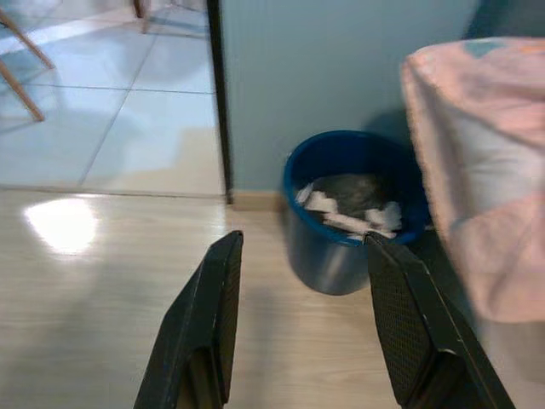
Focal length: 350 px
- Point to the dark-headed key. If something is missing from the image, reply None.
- None
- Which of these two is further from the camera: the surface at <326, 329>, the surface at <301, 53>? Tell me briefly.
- The surface at <326, 329>.
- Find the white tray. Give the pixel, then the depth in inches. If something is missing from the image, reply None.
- None
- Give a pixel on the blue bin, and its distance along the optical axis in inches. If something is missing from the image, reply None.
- <345, 217>, 30 in
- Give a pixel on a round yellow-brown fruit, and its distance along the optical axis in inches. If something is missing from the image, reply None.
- None
